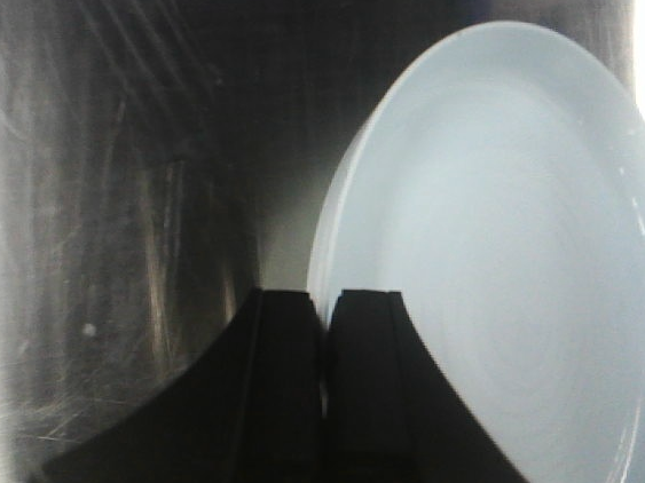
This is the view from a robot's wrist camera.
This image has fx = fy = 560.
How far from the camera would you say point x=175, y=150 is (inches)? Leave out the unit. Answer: 8.2
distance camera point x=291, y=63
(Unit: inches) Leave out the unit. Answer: 8.6
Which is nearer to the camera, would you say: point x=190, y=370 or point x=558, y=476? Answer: point x=190, y=370
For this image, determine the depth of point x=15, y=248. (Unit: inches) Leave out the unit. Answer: 7.5
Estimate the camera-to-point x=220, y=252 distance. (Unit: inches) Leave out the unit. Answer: 8.1
